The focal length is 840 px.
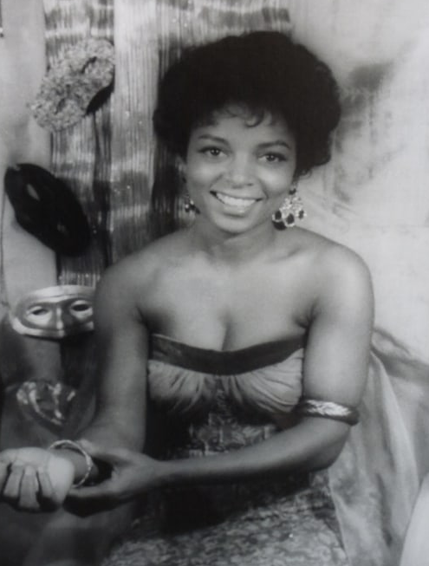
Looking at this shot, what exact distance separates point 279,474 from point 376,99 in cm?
55

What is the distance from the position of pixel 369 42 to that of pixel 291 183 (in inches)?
8.7

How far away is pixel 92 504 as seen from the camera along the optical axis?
1.20 metres

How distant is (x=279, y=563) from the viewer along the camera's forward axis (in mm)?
1178

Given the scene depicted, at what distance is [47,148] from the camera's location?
1208mm

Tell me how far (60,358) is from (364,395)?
450 mm

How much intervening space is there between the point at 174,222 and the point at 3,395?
0.37 metres

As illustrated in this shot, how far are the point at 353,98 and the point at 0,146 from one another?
0.51 m

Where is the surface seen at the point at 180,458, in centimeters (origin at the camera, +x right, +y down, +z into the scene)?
(-5, 25, 120)

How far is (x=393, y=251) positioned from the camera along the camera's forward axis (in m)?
1.20

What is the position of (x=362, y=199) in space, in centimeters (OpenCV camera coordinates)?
(21, -12, 119)

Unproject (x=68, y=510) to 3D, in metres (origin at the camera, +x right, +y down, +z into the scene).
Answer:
(-0.21, 0.33, 1.20)

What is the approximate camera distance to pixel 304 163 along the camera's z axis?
117cm

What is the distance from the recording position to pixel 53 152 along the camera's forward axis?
3.96 feet

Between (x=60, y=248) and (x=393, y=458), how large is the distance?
57 cm

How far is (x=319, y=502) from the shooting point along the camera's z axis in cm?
122

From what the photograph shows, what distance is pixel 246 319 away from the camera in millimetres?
1181

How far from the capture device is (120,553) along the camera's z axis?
3.97ft
